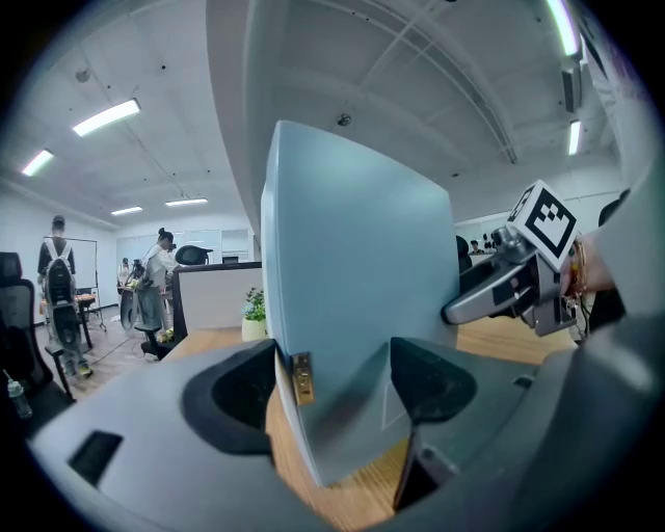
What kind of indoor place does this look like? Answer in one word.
Office
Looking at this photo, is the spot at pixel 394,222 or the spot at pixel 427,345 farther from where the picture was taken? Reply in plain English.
The spot at pixel 394,222 is the more distant one.
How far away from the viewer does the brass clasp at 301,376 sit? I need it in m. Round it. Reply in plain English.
0.07 meters from the camera.
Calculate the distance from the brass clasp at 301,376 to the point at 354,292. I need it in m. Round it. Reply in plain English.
They're about 0.05 meters apart.
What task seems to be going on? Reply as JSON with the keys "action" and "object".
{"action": "holding with two grippers", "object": "pale blue flat object with a metal fitting"}
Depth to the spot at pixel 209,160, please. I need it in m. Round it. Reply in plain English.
Roughly 2.56 meters from the viewpoint.
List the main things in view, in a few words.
Pale blue panel, two grippers, potted plant, chairs, people, ceiling lights
